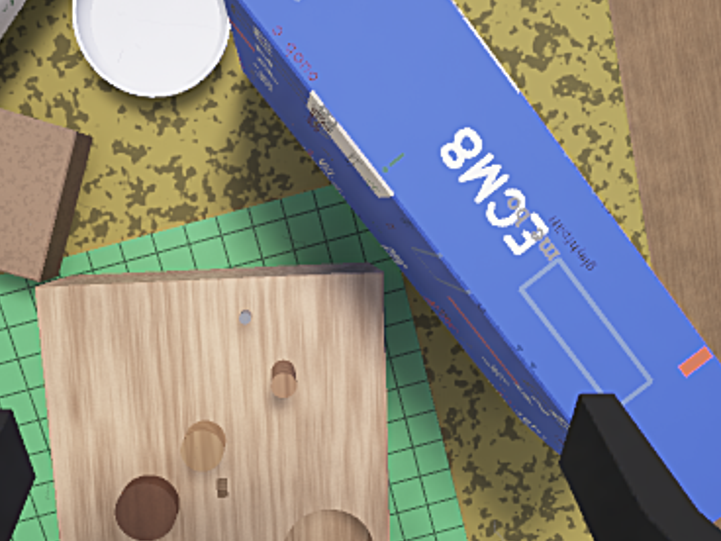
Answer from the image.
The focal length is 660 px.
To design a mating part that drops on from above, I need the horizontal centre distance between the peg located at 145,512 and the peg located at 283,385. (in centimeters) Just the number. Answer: 7.2
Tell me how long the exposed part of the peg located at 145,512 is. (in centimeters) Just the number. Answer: 0.8
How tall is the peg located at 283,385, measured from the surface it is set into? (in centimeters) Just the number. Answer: 1.9
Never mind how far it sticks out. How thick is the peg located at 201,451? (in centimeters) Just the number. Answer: 1.6
